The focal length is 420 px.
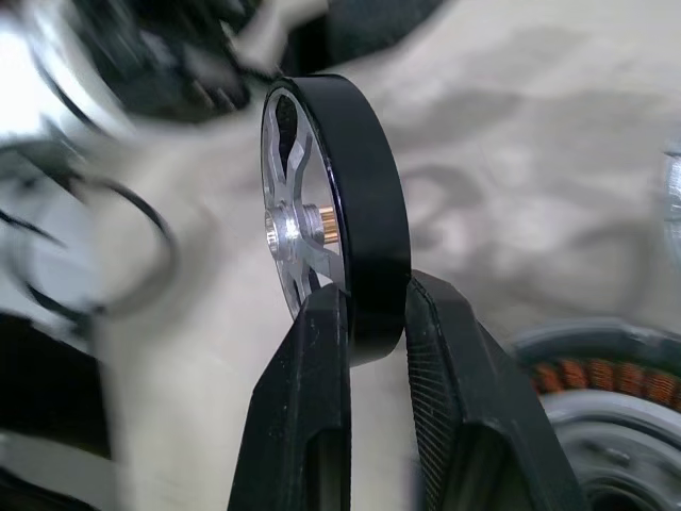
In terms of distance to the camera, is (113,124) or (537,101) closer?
(113,124)

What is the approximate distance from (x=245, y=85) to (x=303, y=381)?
109 millimetres

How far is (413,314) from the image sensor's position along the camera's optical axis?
80 mm

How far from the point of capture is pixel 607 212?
0.179 meters

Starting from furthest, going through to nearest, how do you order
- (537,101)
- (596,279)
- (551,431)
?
(537,101), (596,279), (551,431)

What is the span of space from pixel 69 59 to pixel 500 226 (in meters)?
0.184

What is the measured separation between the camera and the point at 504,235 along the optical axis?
19.9 cm

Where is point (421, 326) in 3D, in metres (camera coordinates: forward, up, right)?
(0.075, -0.013, 0.016)

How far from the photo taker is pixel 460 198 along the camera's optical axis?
22.2cm

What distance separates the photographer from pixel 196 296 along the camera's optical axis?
0.281 metres

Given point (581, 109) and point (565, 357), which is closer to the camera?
point (565, 357)

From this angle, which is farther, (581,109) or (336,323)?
(581,109)

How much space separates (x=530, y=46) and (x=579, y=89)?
5.6 cm

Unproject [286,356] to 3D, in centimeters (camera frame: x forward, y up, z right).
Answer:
(6.9, -1.7, -0.8)

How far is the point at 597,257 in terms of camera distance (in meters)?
0.173

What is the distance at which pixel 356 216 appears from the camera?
0.084 m

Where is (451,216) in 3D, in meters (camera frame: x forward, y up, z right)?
(0.219, 0.020, 0.061)

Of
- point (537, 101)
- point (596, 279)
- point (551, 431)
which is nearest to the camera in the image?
point (551, 431)

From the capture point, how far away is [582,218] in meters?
0.184

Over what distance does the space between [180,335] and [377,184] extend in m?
0.219

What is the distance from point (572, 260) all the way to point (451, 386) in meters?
0.144

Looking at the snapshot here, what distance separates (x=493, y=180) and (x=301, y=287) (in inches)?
5.59

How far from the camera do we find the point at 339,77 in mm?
105
